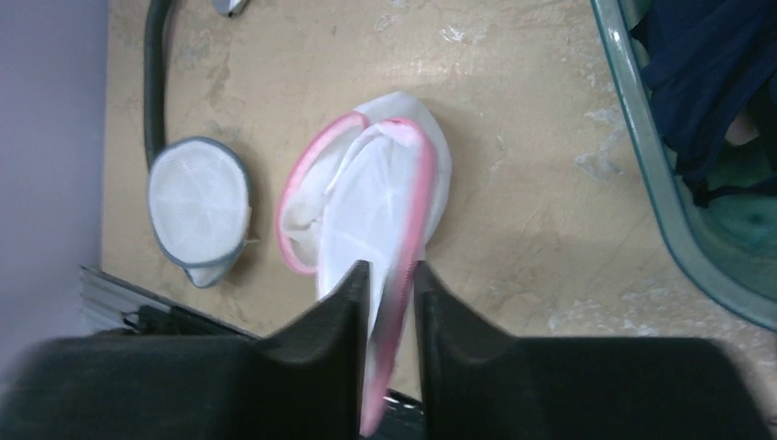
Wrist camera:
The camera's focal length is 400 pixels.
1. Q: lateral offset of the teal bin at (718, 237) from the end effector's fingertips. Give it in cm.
right by 22.8 cm
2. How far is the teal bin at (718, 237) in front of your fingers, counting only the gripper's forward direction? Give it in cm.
approximately 8.5 cm
